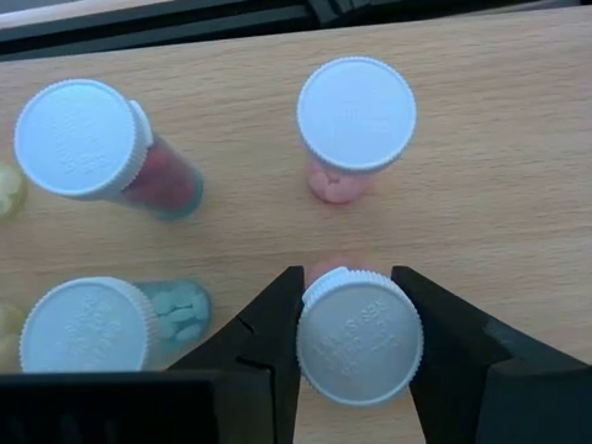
Q1. Which is closest to the camera between point [165, 237] and point [19, 423]?
A1. Point [19, 423].

Q2. Are the camera and point [57, 63] separated by more than 20 cm? True or false?
A2. False.

Q3. In this picture, how far from the camera is point [149, 246]?
A3. Point [149, 246] sits about 14.9 cm away.

Q4. Of point [107, 135] and point [468, 296], which lies nearer to the camera?
A4. Point [107, 135] is nearer.

